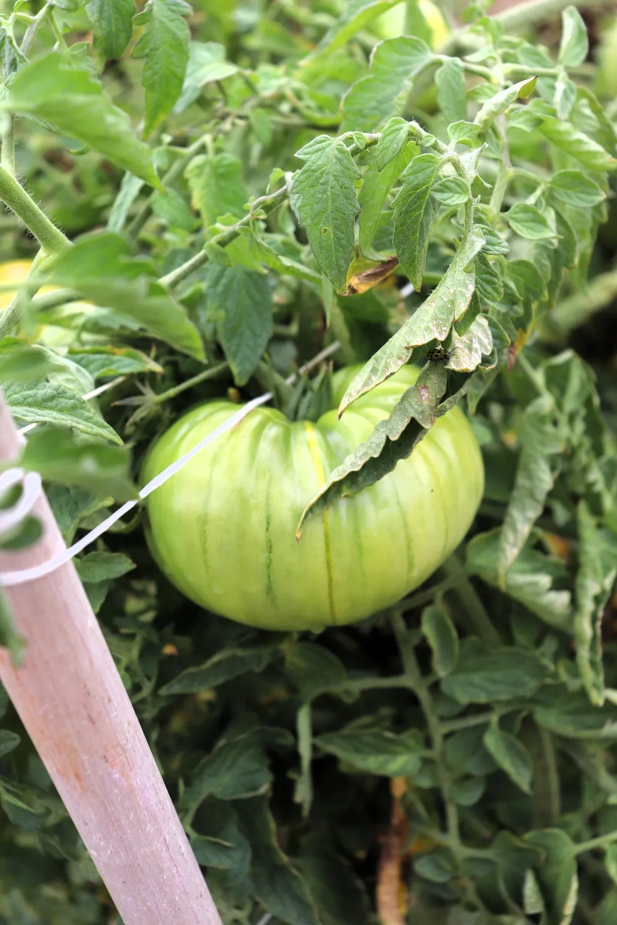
In this image, the depth of the green leaf located at 424,320 is roughly 13.0 inches.
In camera coordinates, the wilted leaf located at 379,445 has a depth of 13.5 inches.
The distance between the camera and the green tomato located at 270,499 comes out to 15.0 inches.
